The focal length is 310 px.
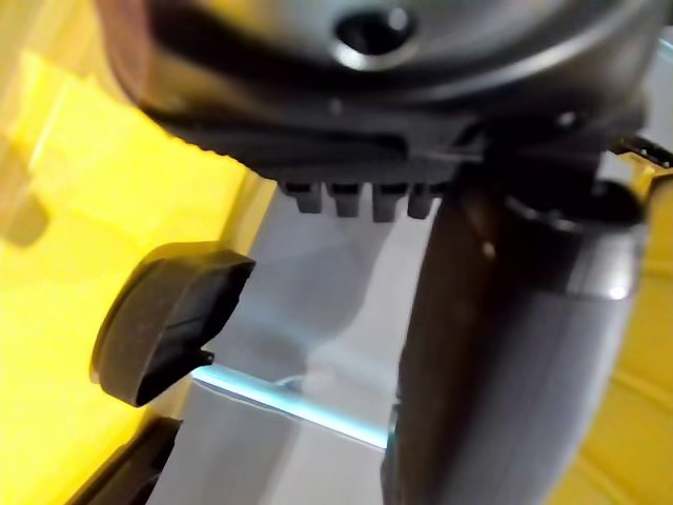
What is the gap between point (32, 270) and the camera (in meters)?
0.15

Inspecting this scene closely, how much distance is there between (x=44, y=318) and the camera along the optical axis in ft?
0.55

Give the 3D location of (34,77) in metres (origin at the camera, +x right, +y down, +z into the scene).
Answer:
(-0.116, -0.071, 0.113)

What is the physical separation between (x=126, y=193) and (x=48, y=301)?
73 millimetres

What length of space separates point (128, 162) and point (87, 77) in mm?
55

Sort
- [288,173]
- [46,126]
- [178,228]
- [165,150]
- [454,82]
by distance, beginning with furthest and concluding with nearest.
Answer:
[178,228] → [165,150] → [46,126] → [288,173] → [454,82]

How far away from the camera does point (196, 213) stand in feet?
1.00

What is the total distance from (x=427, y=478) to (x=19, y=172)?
0.18 meters

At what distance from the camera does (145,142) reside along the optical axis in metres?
0.19

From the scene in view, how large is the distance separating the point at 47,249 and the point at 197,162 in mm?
142

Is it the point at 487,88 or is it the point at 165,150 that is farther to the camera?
the point at 165,150

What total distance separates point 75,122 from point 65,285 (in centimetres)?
8.8

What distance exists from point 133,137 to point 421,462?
21.3 cm

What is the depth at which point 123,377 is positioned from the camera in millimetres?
244

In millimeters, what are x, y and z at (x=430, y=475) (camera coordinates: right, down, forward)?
(15, 39, 61)

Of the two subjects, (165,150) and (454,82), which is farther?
(165,150)

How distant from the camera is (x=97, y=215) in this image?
0.582ft

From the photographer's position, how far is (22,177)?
125 millimetres

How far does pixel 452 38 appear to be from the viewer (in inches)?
1.61

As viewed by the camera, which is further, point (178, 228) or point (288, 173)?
point (178, 228)

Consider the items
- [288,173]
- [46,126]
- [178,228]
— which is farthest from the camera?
[178,228]

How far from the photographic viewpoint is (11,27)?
10.0 centimetres

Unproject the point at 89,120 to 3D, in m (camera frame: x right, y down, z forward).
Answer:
(-0.122, -0.070, 0.147)
